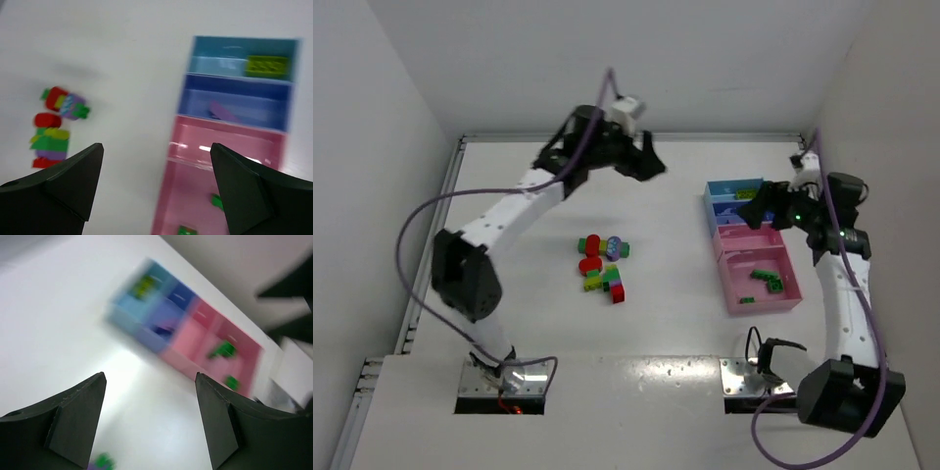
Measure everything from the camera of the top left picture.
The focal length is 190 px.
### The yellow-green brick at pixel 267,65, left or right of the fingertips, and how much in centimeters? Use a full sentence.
I need to move sideways to line up with the yellow-green brick at pixel 267,65, and the move is 19.9 centimetres right.

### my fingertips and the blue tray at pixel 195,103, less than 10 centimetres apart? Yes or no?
No.

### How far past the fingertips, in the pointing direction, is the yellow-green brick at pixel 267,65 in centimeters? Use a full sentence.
The approach depth from the fingertips to the yellow-green brick at pixel 267,65 is about 21.6 centimetres.

